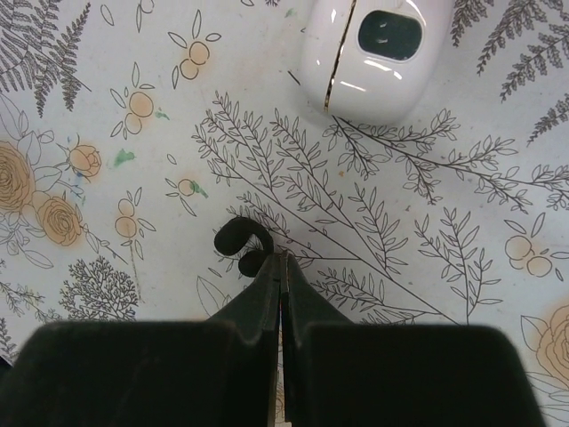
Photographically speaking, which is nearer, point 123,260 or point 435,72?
point 435,72

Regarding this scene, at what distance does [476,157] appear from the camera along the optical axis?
0.422 ft

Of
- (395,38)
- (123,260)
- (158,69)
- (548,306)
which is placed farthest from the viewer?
(123,260)

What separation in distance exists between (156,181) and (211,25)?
0.073 metres

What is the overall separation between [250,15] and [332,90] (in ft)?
0.175

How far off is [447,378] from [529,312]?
0.135 metres

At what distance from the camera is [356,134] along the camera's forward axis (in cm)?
13.8

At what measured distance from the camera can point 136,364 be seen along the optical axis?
1.25 inches

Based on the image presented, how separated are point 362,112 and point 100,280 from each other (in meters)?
0.160

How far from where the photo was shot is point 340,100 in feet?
0.384

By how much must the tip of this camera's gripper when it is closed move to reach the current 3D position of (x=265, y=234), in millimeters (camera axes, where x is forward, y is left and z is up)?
(6, 7, 12)

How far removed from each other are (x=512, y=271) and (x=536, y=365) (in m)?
0.041

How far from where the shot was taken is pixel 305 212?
5.92 inches

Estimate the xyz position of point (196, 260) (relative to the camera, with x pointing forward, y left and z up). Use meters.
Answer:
(0.170, 0.043, -0.021)

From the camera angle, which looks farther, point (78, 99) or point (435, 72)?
point (78, 99)

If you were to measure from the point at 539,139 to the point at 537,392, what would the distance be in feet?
0.334

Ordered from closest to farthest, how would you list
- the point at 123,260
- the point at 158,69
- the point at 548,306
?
1. the point at 548,306
2. the point at 158,69
3. the point at 123,260

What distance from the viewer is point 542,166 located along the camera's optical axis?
12.4 centimetres

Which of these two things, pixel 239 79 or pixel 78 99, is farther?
pixel 78 99

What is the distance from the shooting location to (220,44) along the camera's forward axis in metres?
0.144

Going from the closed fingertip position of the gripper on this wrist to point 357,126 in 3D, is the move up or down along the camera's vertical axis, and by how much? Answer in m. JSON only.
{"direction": "up", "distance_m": 0.055}

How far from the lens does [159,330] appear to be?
34 mm

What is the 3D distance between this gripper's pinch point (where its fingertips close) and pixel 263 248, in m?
0.012

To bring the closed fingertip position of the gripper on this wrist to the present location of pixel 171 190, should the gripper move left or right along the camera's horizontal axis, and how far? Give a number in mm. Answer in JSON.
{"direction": "left", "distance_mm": 52}

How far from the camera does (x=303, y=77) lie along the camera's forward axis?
12.2 centimetres

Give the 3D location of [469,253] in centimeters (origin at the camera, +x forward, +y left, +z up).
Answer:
(13.6, -7.3, -1.4)

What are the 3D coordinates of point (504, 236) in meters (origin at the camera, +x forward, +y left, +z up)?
(0.132, -0.084, -0.007)
